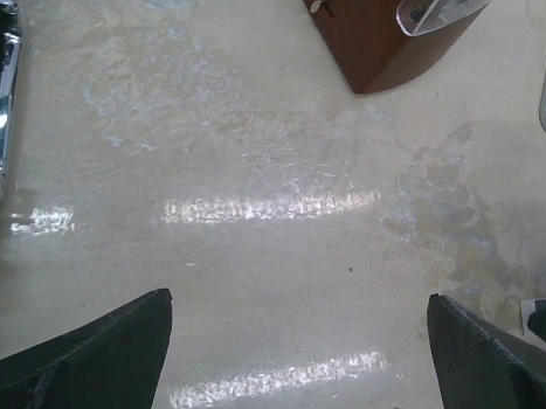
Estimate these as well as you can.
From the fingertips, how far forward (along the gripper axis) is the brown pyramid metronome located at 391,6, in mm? Approx. 184 mm
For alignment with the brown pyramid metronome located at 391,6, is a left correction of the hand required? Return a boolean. False
